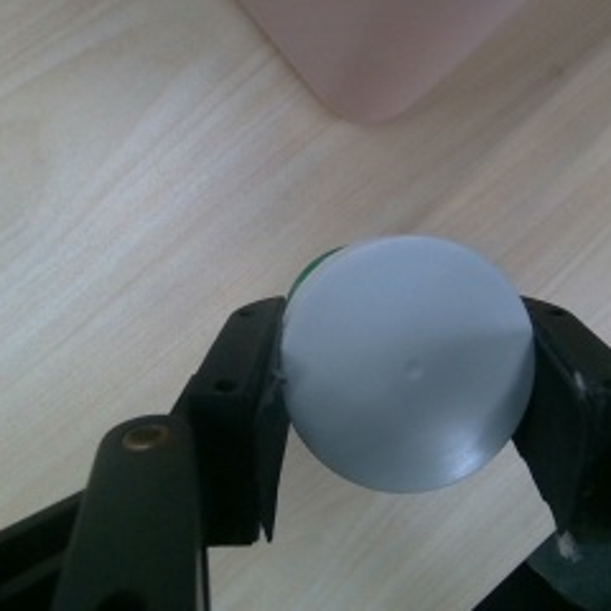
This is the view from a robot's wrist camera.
Distance of the white cap near <408, 347> from the lens? Write numbers in words.
Eighty-four millimetres
Is the white cap near <408, 347> more than 70 millimetres wide, edge to edge? Write 1 for yes and 0 for no.
0
